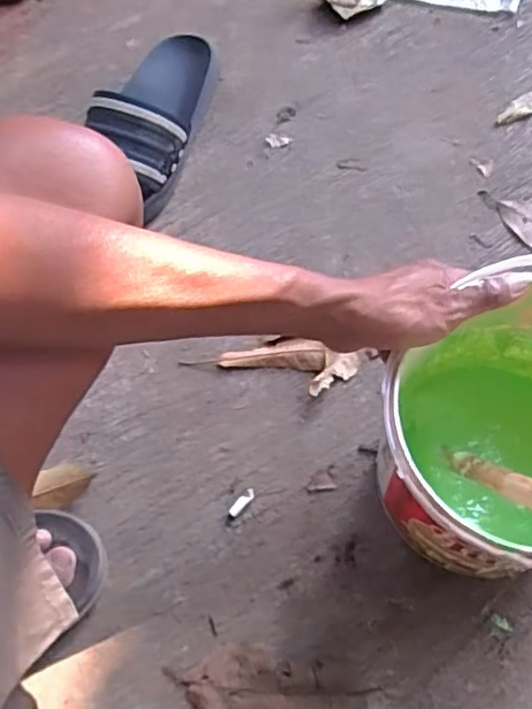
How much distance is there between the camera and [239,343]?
24.56 inches

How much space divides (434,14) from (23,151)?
0.629 m

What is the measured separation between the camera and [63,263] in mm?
293

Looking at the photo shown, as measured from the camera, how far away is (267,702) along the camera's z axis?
492 mm

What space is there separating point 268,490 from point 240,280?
0.911ft

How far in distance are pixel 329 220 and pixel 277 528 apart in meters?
0.320

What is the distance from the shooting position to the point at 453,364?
1.791 ft

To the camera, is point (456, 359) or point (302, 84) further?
point (302, 84)

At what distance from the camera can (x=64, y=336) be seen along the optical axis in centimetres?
31.9

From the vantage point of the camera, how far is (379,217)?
2.218 feet

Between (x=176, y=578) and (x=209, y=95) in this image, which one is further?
(x=209, y=95)

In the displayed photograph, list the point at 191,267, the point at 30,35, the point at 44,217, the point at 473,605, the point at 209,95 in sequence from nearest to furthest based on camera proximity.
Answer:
the point at 44,217
the point at 191,267
the point at 473,605
the point at 209,95
the point at 30,35

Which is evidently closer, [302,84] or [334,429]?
[334,429]

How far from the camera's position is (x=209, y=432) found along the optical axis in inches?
23.34

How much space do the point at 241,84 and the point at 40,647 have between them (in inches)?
24.71

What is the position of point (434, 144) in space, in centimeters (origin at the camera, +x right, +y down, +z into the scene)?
(18.6, -22.9, 70.9)

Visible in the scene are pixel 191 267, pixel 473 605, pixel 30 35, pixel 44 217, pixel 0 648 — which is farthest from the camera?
pixel 30 35

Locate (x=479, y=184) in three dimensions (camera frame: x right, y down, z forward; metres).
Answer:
(0.228, -0.180, 0.682)

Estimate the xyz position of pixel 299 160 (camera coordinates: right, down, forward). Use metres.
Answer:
(0.038, -0.211, 0.717)

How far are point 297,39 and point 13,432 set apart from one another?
629 mm

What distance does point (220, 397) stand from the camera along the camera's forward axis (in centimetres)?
60.6

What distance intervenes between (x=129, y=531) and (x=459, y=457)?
0.953 feet

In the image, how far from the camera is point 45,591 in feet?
1.318
